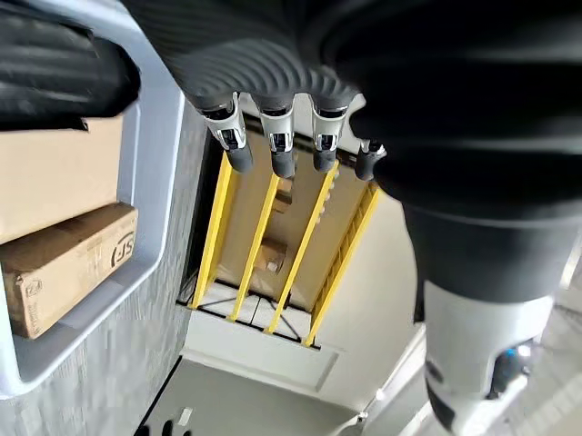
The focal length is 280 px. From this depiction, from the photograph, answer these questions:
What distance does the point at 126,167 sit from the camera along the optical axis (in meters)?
0.548

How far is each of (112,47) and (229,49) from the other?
473 mm

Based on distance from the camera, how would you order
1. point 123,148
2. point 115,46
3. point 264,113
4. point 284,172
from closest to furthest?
point 264,113, point 284,172, point 115,46, point 123,148

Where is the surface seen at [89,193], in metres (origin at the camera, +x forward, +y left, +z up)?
(0.474, 0.344, 0.070)

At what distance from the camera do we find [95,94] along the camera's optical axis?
0.418m

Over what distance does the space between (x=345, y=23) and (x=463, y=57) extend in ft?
0.075

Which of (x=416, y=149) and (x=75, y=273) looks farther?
(x=75, y=273)

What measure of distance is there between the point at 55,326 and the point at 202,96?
0.524 metres

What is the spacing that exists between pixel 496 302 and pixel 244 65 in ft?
0.293

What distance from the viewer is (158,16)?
7.3 centimetres

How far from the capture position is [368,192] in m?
1.748

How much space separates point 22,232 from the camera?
1.243 feet

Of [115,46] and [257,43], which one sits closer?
[257,43]

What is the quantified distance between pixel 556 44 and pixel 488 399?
0.076 meters

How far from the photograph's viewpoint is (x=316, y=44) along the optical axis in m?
0.062

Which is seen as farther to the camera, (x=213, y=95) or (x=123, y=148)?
(x=123, y=148)

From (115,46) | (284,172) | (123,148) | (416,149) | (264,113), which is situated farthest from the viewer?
(123,148)

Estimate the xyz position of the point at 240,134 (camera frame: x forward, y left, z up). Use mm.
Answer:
(151, 30, 53)

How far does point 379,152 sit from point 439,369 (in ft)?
0.354

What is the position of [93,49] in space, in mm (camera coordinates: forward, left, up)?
(387, 277, 254)

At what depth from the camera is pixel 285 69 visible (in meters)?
0.082

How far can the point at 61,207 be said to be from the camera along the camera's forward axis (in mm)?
429

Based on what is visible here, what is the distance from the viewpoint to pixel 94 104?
42.1 cm
